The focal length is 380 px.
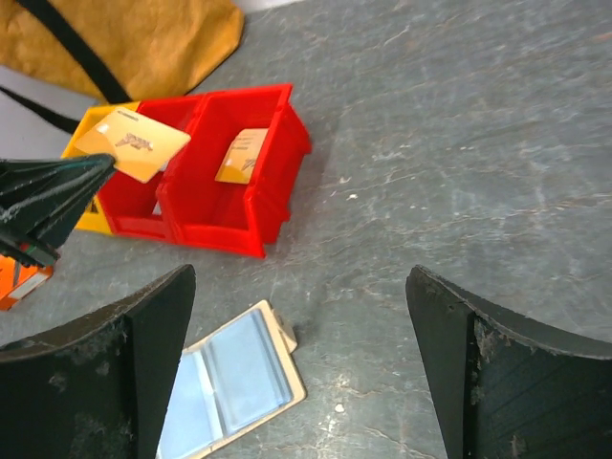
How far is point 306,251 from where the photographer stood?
0.39 meters

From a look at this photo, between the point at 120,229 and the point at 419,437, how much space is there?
408 mm

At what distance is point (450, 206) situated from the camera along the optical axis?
347 mm

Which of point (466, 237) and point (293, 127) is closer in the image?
point (466, 237)

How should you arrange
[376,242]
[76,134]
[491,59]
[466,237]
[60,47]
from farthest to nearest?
[76,134] → [60,47] → [491,59] → [376,242] → [466,237]

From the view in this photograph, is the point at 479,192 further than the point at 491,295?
Yes

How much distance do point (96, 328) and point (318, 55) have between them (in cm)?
50.9

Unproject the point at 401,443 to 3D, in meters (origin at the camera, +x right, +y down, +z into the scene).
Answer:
(0.073, 0.161, 0.282)

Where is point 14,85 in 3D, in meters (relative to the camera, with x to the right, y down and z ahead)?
(-0.476, -0.239, 0.609)

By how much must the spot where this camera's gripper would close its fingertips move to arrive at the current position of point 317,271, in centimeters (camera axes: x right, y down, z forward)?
(1.6, 2.2, 22.5)

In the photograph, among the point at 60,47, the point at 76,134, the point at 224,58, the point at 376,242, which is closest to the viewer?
the point at 376,242

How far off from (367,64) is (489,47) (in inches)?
5.45

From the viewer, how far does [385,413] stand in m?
0.29

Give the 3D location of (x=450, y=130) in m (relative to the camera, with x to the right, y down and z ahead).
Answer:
(0.150, -0.102, 0.381)

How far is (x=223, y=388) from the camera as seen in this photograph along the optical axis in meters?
0.35

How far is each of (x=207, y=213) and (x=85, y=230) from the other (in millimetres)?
245

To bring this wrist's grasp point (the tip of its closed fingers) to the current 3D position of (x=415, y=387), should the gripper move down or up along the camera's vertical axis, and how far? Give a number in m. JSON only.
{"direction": "down", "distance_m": 0.106}

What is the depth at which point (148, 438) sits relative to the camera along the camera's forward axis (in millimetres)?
107

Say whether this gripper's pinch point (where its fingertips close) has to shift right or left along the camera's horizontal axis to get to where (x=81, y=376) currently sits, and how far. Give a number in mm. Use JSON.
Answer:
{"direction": "left", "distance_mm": 43}

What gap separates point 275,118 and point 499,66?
241 mm

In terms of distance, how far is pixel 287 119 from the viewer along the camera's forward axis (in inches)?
15.27

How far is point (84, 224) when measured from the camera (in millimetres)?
514

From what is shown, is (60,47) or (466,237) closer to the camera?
(466,237)

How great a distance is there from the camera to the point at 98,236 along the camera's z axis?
0.55m

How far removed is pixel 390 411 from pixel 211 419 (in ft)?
0.55

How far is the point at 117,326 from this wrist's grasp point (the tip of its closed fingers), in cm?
7.4

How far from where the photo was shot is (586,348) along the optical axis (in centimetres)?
6.8
